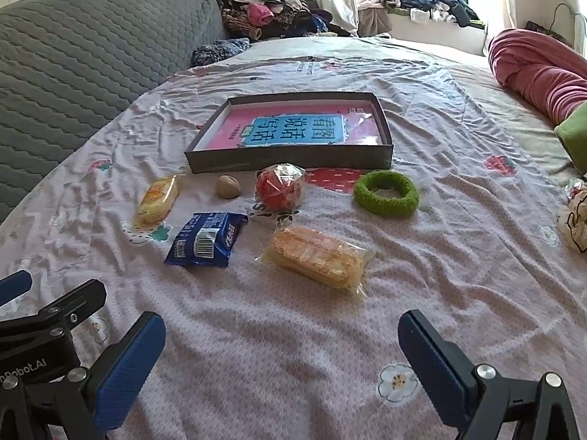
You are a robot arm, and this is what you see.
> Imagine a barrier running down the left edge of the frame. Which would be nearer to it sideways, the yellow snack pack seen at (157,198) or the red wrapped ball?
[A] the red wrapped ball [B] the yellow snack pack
[B]
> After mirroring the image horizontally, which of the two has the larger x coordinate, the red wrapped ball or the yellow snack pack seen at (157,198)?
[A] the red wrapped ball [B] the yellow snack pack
[B]
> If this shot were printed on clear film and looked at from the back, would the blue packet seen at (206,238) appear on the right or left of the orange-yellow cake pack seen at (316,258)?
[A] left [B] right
[B]
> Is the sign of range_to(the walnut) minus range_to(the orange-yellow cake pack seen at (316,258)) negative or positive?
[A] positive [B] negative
[A]
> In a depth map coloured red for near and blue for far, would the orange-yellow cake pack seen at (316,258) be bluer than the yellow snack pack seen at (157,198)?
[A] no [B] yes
[A]
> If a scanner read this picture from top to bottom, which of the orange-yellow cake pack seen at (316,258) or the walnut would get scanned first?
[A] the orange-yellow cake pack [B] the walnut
[B]
